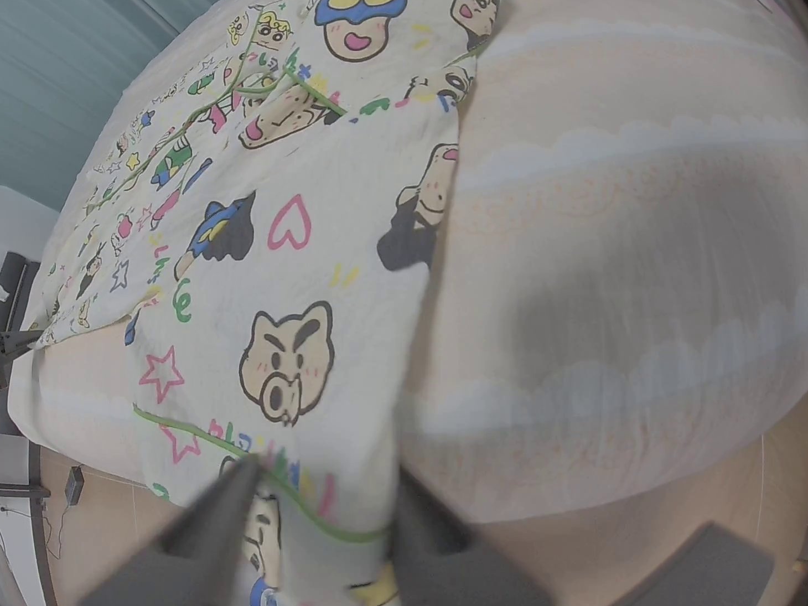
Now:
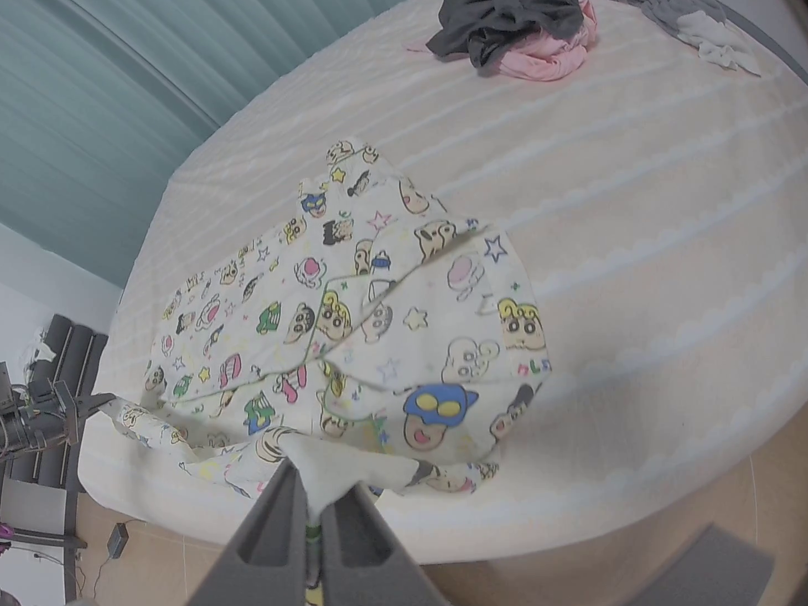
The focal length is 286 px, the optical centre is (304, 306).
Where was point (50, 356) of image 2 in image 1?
[3, 296]
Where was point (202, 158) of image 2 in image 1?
[158, 60]
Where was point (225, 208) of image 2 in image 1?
[165, 84]
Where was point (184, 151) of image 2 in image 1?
[144, 64]
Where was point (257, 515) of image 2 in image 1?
on the gripper
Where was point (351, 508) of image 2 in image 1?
on the gripper
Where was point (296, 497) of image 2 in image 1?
on the gripper
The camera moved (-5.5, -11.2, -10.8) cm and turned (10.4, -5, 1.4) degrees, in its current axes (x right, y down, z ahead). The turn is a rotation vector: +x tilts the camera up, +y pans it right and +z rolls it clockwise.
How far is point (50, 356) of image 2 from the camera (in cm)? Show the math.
Same point in image 1: (3, 296)
Lens distortion: too large to triangulate
Estimated depth ≈ 155.6 cm
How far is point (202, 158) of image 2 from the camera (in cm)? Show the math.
Same point in image 1: (158, 60)
Lens distortion: too large to triangulate
Estimated depth ≈ 109.0 cm
